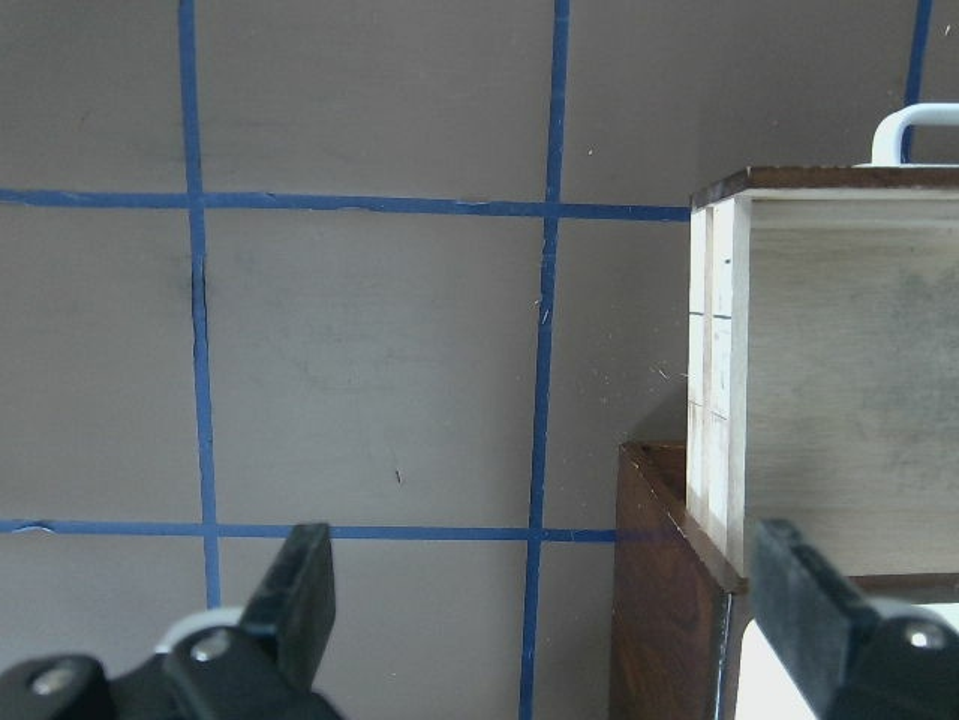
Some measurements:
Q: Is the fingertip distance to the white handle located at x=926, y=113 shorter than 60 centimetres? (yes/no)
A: yes
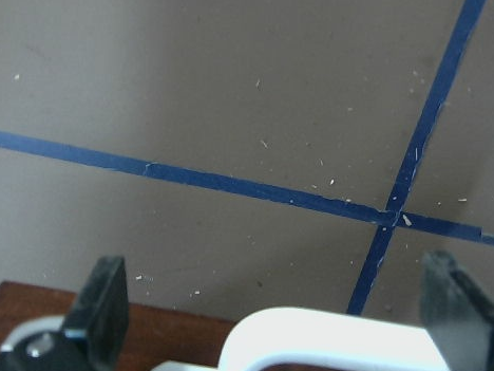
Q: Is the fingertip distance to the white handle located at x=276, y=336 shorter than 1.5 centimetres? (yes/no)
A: no
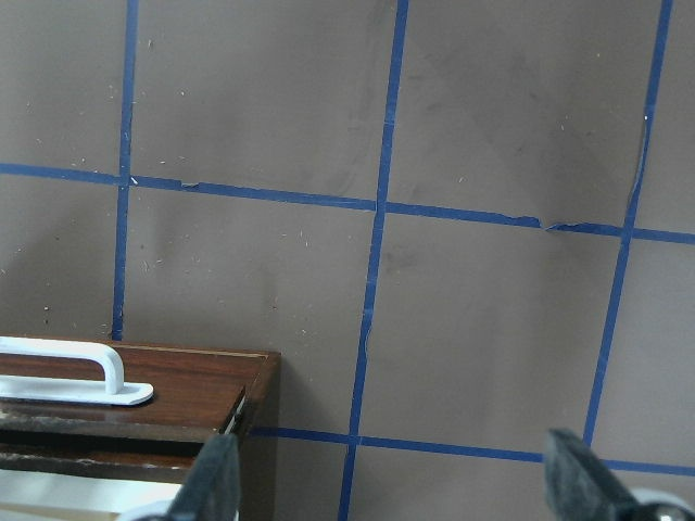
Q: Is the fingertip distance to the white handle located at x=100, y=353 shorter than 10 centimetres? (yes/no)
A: no
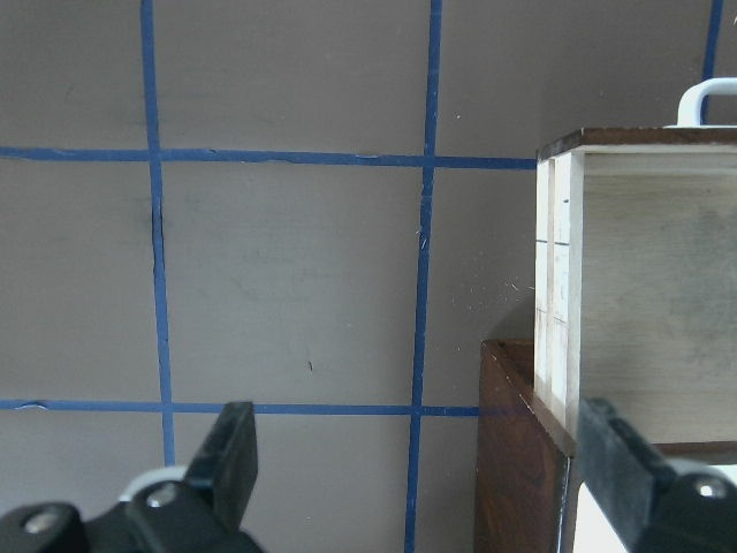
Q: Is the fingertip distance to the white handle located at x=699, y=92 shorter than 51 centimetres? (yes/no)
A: yes
